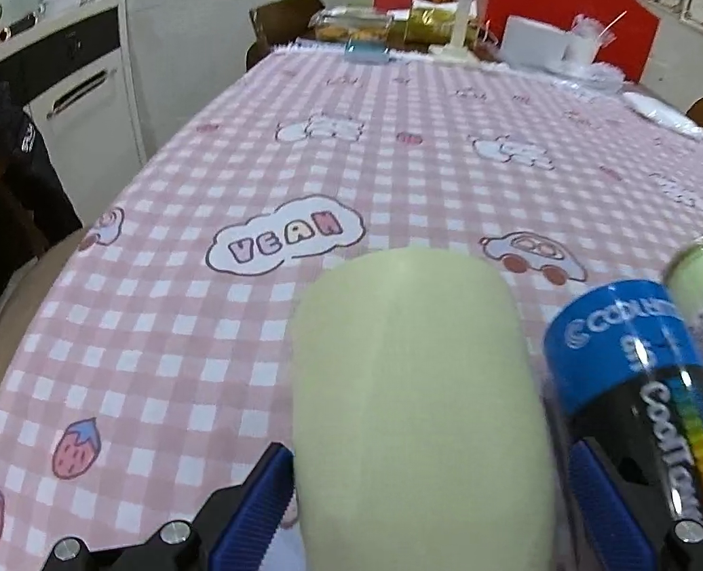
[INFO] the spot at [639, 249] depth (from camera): 256 millimetres.
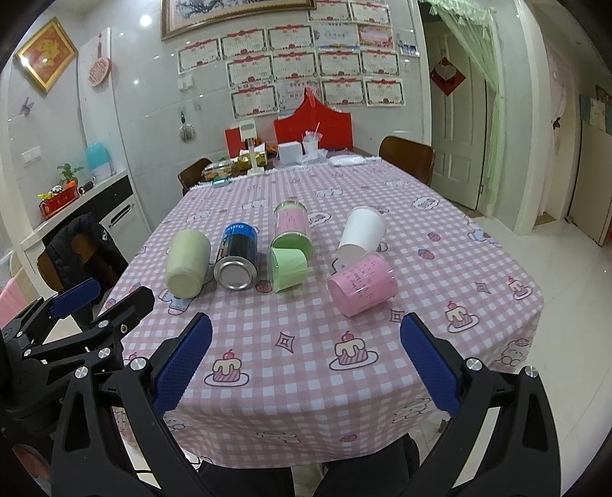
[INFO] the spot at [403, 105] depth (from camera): 1266 millimetres.
